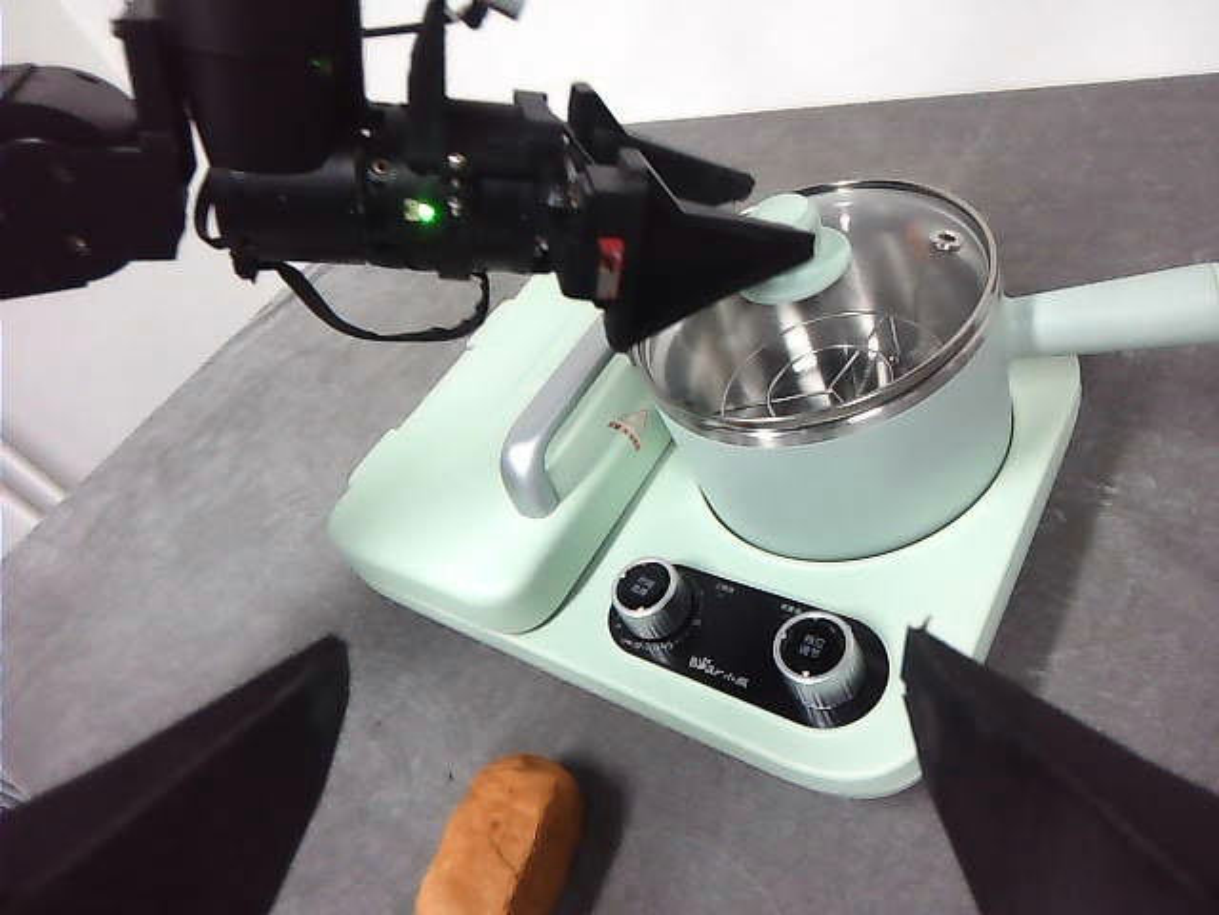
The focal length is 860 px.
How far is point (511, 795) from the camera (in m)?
0.381
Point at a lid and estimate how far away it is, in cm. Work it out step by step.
Pixel: (764, 389)
Edges: (713, 436), (962, 204)
Apparent span = sqrt((962 - 713)^2 + (436 - 204)^2) = 340 px
Physical span: about 14.9 cm
Depth = focal length * physical span / apparent span = 860 * 14.9 / 340 = 37.7 cm
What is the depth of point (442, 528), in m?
0.452
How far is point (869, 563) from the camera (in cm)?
37.9
